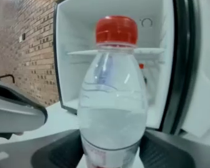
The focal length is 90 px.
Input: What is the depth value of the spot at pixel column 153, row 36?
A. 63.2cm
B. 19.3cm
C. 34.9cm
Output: C. 34.9cm
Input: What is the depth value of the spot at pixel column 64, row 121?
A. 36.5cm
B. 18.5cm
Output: A. 36.5cm
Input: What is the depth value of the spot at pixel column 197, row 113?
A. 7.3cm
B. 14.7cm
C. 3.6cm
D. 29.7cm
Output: B. 14.7cm
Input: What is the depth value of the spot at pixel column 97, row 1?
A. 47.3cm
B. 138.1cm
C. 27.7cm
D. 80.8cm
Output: C. 27.7cm
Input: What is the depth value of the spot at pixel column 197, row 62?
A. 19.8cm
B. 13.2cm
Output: B. 13.2cm
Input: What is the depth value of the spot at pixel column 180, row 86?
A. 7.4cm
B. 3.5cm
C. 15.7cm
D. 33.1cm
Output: C. 15.7cm
